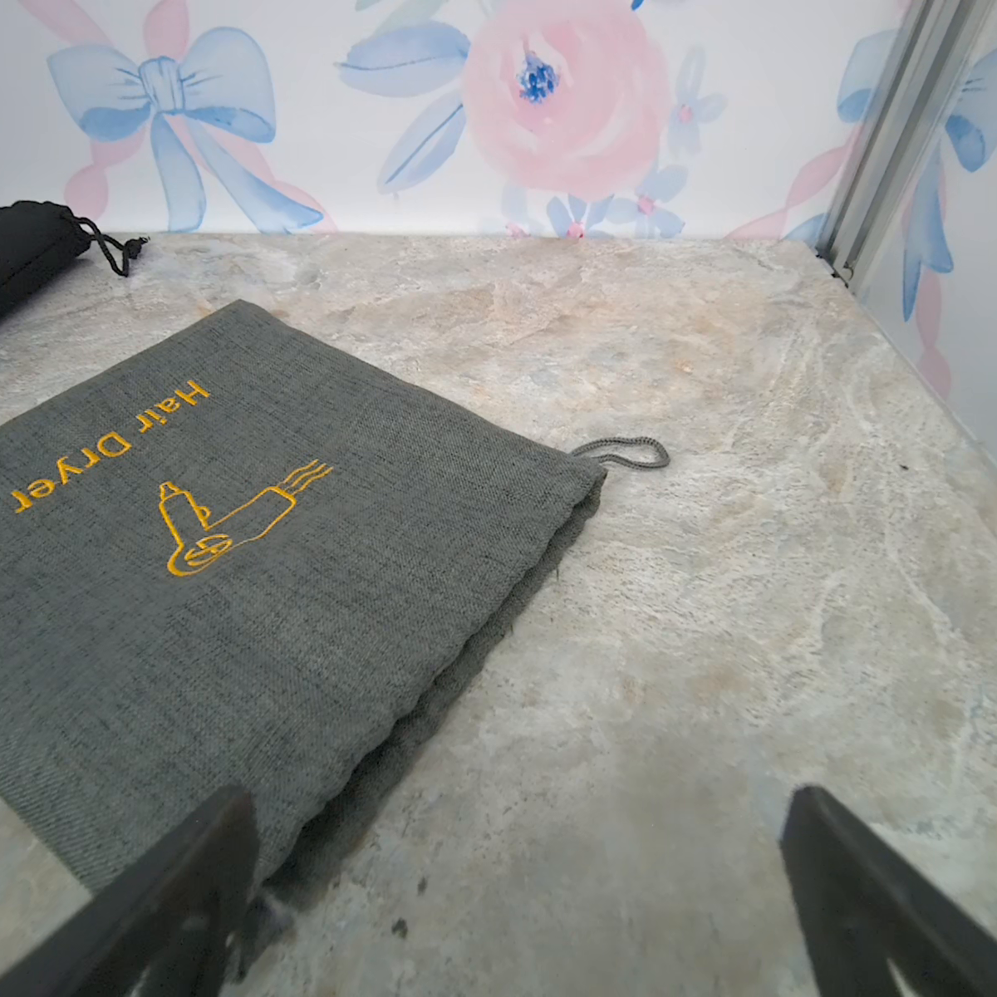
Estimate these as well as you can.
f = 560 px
(1) Is the grey pouch at <178, 554> less than 32 centimetres from the gripper's fingertips? True or false?
Solution: true
